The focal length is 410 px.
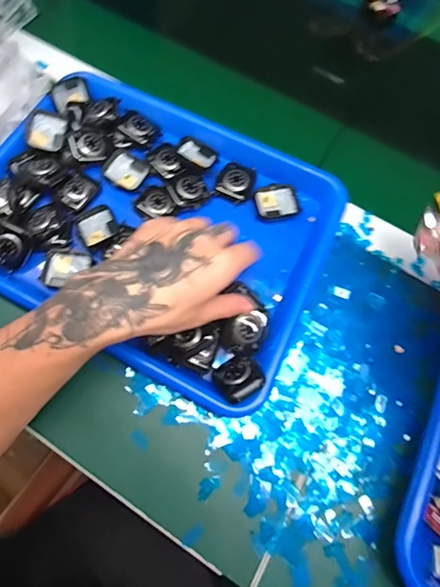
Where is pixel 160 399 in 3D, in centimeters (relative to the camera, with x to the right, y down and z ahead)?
(-5.2, 8.8, 35.9)

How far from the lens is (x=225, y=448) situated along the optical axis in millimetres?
353

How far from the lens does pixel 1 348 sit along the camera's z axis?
0.276m

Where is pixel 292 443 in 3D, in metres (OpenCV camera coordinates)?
(0.058, 0.120, 0.359)

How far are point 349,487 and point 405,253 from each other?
0.218 m

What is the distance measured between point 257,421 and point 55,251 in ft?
0.772

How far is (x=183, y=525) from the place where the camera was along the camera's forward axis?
0.335m

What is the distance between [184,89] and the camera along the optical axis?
0.577m

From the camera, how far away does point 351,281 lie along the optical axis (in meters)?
0.401

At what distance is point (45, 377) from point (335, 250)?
281 mm

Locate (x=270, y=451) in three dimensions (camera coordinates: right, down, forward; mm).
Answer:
(40, 125, 354)

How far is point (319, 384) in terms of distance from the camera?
372 mm

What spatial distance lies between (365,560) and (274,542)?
0.228 feet

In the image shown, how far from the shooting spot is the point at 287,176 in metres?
0.417

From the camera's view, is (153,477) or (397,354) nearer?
(153,477)

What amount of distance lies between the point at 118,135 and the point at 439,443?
1.305ft

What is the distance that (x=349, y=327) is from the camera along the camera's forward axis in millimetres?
390

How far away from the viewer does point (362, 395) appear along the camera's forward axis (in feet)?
1.227

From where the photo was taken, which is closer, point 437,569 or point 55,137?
point 437,569

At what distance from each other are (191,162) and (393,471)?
32.8 cm

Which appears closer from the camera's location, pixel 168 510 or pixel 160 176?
pixel 168 510
